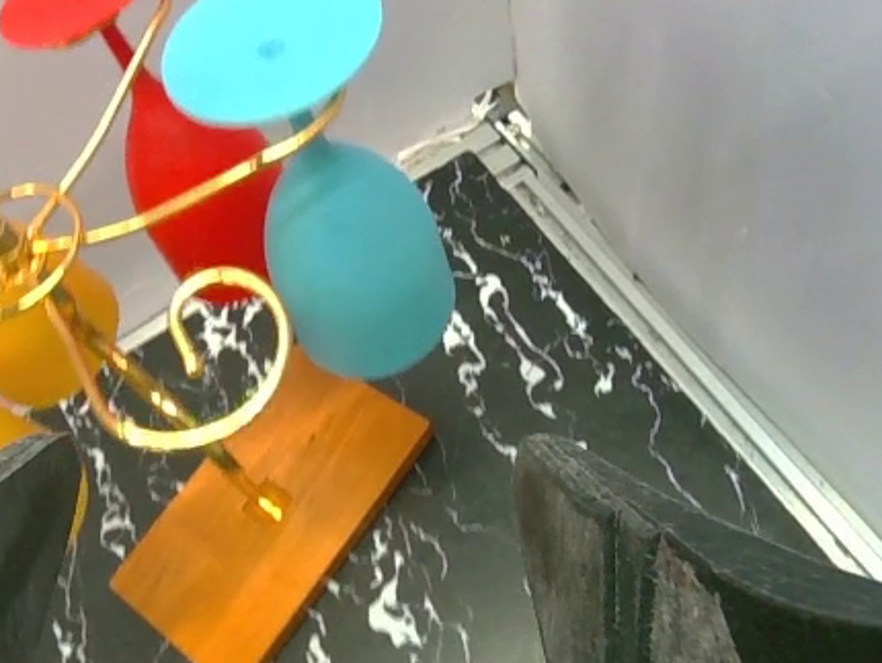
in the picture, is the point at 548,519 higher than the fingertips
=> no
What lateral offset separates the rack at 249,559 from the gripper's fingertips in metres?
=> left: 0.043
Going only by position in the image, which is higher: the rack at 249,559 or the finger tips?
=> the finger tips
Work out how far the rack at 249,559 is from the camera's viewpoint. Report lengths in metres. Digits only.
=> 0.523
